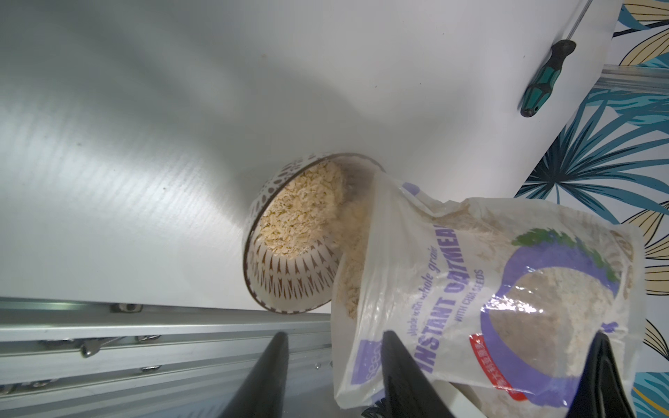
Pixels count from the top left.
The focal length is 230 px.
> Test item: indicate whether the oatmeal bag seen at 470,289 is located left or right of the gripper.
right
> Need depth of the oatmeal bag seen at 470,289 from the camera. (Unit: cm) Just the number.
11.9
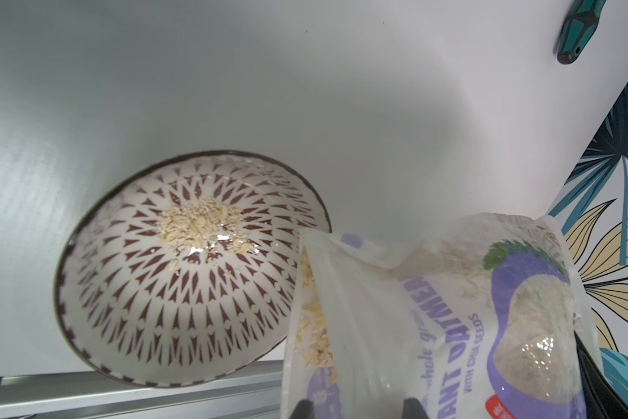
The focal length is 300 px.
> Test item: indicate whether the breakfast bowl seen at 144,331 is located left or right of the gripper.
left
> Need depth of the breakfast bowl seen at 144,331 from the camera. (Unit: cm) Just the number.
14.6
